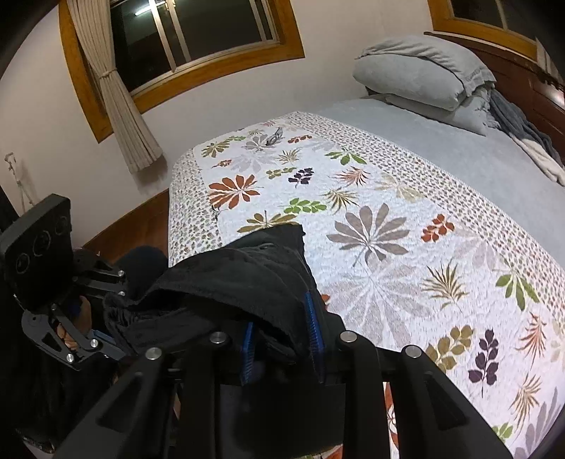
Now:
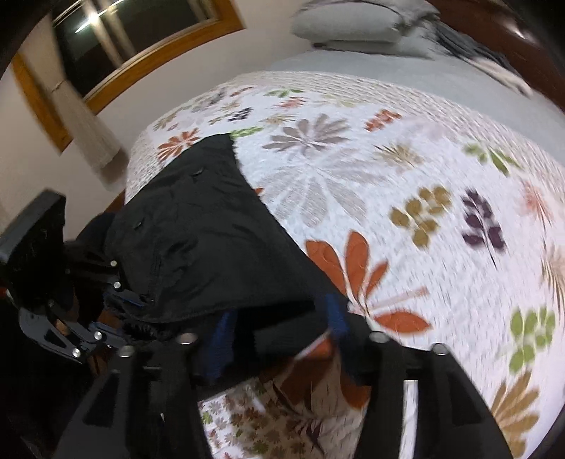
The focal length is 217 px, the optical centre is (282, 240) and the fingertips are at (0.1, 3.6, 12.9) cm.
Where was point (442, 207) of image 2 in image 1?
[463, 346]
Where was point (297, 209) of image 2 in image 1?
[358, 330]
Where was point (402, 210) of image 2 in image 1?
[434, 346]
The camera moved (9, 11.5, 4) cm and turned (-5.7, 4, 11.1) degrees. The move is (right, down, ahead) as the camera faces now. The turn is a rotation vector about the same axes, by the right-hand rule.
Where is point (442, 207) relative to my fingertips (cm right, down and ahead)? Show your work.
Match in image 1: (463, 346)
Lens distortion: too large to triangulate
Depth ≈ 19.0 cm
Right of the camera ≈ 17.9 cm
Down from the camera ≈ -3.7 cm
Offset = (right, down, depth) - fingertips = (17.9, -3.7, 19.0) - (0.1, 3.6, 12.9) = (17.8, -7.3, 6.1) cm
Is that point where the fingertips would close? no
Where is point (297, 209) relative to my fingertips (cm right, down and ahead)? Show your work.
Match in image 1: (358, 330)
Lens distortion: too large to triangulate
Depth ≈ 25.5 cm
Right of the camera = (x - centre x) × depth / focal length = (297 - 282) × 25.5 / 217 = 1.8 cm
Down from the camera = (y - centre y) × depth / focal length = (209 - 240) × 25.5 / 217 = -3.6 cm
Offset = (right, down, depth) - fingertips = (1.8, -3.6, 25.5) - (0.1, 3.6, 12.9) = (1.7, -7.2, 12.6) cm
Is that point where the fingertips would close? no
